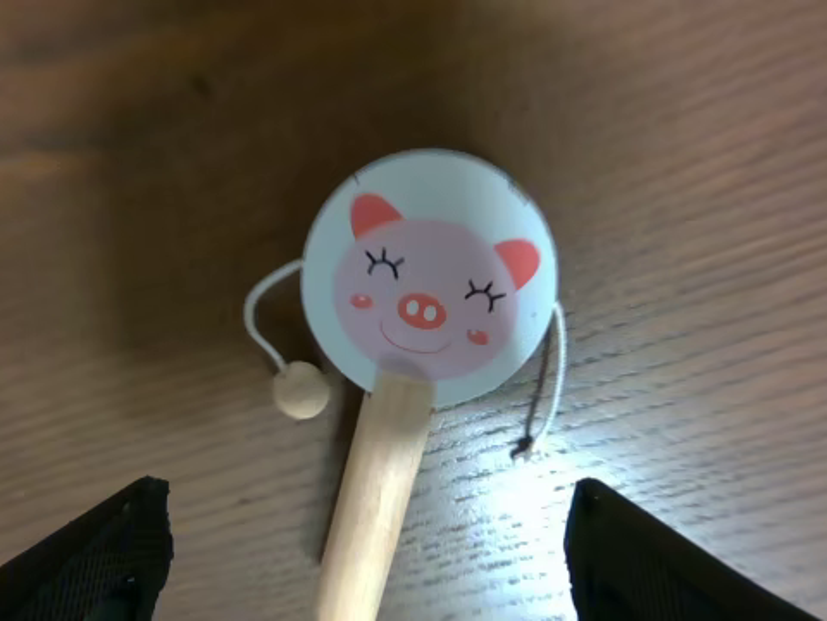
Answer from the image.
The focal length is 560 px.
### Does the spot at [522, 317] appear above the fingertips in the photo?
Yes.

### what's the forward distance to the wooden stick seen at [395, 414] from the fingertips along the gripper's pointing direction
2.3 centimeters.

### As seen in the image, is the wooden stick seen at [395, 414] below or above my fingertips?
Above.

